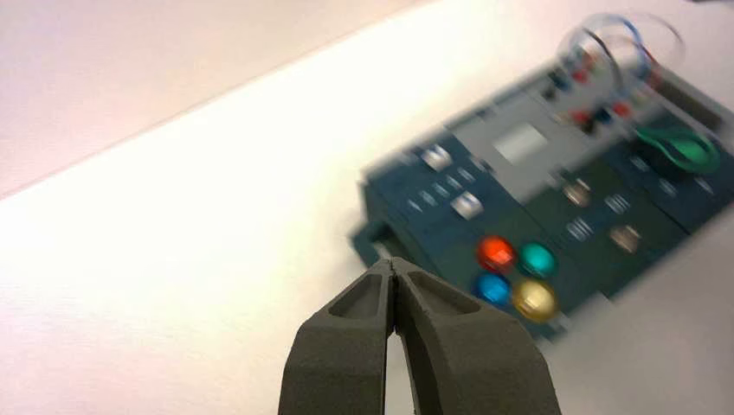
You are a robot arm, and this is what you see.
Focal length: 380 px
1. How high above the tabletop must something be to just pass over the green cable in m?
0.107 m.
